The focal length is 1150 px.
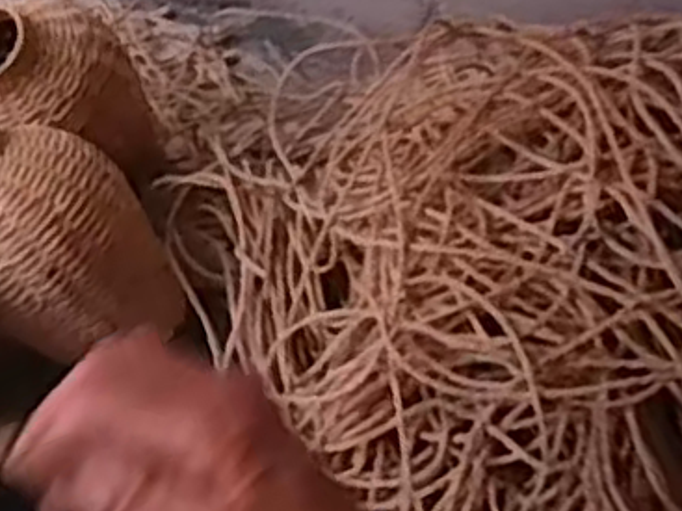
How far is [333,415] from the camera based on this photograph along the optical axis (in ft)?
3.123

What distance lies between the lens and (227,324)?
1048 mm

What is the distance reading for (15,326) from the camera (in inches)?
38.21

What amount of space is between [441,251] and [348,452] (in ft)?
0.593

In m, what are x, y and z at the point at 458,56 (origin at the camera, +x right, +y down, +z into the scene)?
(0.107, -0.187, 1.098)

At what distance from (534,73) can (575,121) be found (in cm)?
5.9

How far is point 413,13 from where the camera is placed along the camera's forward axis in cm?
133.0

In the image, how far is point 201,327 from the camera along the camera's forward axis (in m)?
1.050

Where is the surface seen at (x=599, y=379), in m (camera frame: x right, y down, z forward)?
(0.179, 0.086, 0.882)

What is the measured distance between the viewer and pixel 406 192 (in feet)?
3.224

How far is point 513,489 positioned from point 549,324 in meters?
0.136

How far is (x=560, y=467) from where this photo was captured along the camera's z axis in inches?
36.11

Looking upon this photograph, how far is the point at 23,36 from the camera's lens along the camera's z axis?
1.029 metres

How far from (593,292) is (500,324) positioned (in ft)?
0.269

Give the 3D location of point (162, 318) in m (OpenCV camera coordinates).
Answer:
(-0.163, 0.057, 1.042)

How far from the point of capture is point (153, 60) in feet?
4.634
